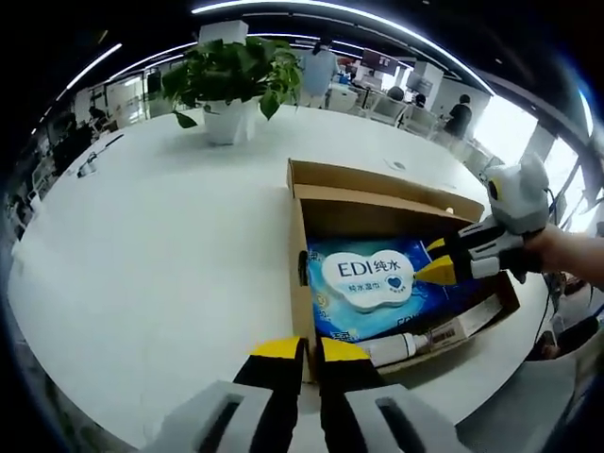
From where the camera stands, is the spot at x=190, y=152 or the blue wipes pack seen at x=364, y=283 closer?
blue wipes pack seen at x=364, y=283

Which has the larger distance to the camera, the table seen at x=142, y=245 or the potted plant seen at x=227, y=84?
potted plant

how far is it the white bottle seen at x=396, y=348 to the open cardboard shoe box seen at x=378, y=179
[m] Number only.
0.286

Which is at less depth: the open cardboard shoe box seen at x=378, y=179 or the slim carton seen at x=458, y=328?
slim carton

